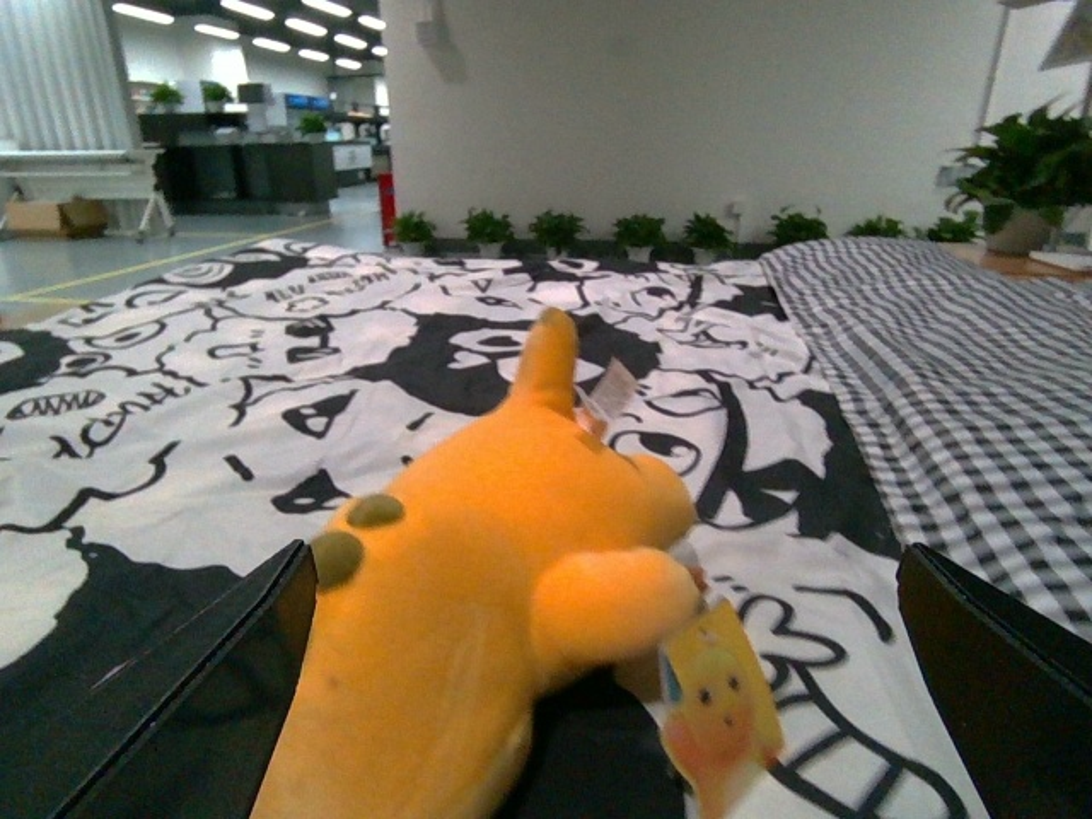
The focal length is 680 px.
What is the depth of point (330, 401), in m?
0.67
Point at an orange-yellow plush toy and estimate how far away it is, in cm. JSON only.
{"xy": [505, 570], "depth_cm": 25.9}
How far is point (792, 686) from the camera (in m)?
0.32
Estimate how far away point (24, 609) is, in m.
0.38
